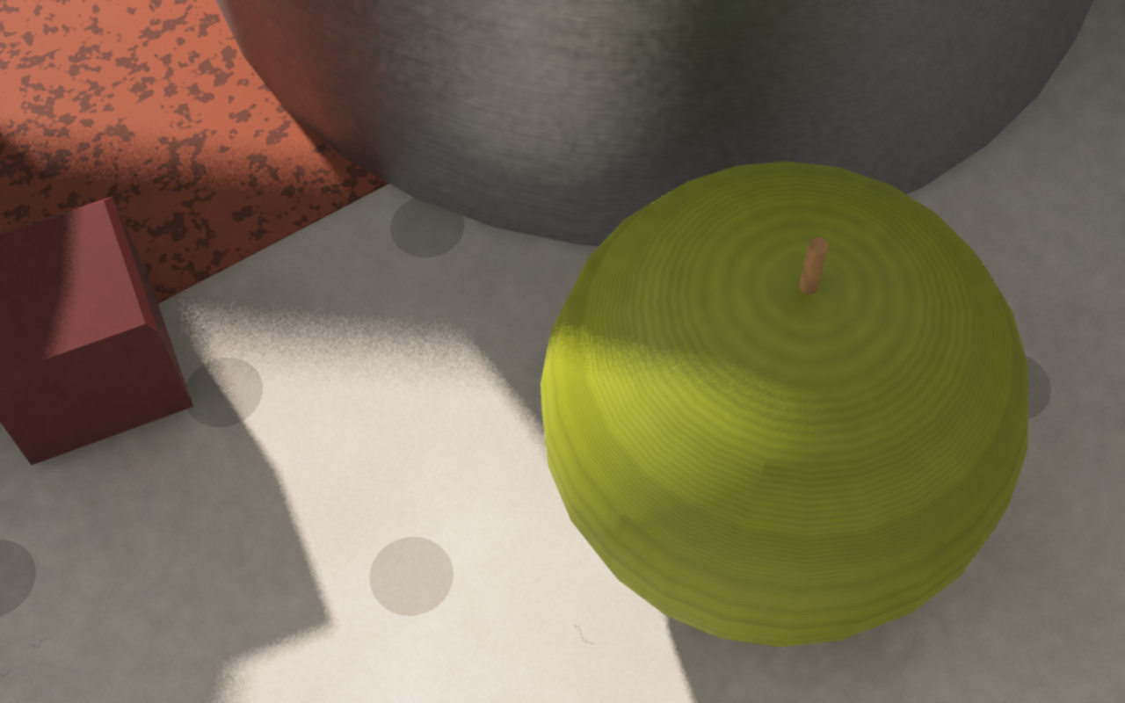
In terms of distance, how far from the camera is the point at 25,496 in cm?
27.1

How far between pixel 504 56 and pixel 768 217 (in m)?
0.06

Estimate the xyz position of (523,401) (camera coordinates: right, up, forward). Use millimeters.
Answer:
(-7, -9, 279)

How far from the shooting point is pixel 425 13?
0.811 feet

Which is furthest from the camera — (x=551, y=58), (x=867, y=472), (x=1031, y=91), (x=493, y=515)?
(x=1031, y=91)

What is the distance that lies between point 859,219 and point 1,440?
155 millimetres

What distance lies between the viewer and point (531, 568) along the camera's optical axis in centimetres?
26.4

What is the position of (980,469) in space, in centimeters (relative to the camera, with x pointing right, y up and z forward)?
(5.7, -1.6, 21.4)

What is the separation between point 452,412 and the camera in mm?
278

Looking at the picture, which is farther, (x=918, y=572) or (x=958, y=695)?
(x=958, y=695)

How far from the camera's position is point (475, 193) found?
0.29 meters

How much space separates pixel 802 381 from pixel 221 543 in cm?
11.2

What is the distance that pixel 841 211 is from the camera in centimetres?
21.9

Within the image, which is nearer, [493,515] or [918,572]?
[918,572]

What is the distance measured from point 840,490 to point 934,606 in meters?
0.06

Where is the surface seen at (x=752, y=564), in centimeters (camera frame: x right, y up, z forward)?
(2.6, -2.9, 21.2)

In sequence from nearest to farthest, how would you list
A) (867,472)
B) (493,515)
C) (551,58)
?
1. (867,472)
2. (551,58)
3. (493,515)

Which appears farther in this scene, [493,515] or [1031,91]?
[1031,91]

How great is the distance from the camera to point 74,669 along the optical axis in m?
0.26

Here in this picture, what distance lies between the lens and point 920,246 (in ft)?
0.72

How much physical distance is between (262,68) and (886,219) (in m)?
0.14

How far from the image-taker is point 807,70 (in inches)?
9.83

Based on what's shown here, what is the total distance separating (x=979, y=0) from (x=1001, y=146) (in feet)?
0.20
